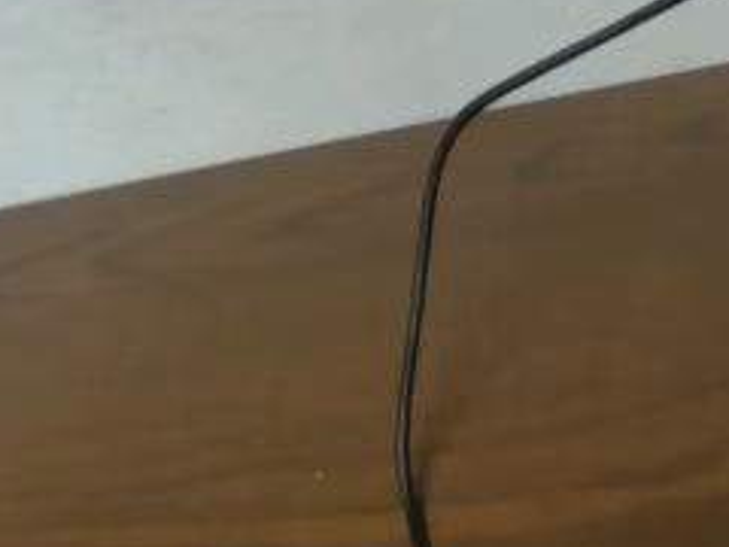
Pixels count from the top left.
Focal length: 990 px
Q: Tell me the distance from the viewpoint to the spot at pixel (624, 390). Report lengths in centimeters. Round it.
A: That's 36 centimeters.
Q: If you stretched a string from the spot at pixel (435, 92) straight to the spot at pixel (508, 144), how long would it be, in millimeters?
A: roughly 72 millimeters
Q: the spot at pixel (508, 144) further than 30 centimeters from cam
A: yes
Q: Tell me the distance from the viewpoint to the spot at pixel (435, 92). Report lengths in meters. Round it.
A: Looks like 0.61 meters.
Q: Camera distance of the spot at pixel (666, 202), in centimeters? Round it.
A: Depth: 46 centimeters.
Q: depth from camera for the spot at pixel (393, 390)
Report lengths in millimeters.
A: 401 millimeters.
